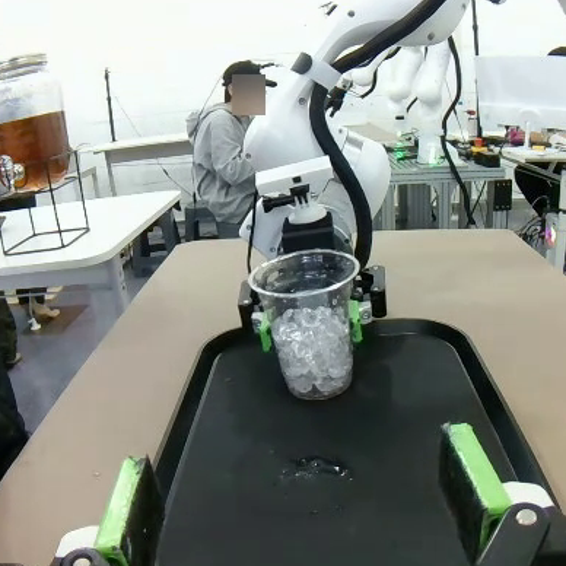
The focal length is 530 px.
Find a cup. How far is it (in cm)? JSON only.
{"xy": [301, 320], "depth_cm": 41.5}
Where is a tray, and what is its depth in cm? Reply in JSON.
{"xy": [307, 508], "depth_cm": 32.6}
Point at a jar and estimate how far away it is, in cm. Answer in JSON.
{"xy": [25, 111], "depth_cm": 84.6}
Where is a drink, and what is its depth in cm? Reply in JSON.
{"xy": [35, 140], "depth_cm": 87.3}
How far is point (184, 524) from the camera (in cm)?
31.8
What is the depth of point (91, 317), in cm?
288.2
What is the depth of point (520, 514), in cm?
9.6
